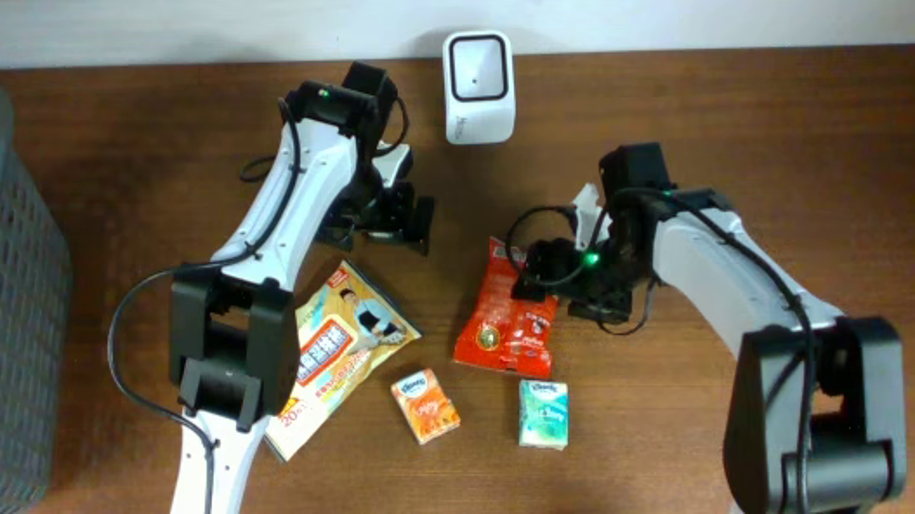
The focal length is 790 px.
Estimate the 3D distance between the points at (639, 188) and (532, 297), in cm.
16.1
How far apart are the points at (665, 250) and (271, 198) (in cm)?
32.6
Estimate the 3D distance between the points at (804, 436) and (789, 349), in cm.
5.5
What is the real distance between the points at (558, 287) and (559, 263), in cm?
2.8
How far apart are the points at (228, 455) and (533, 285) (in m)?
0.37
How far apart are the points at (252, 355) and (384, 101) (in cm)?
33.8
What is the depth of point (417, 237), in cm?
86.9
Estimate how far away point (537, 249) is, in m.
0.84
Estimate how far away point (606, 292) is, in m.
0.81
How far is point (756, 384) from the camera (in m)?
0.49
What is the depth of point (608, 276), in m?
0.79
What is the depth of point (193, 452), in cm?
64.9
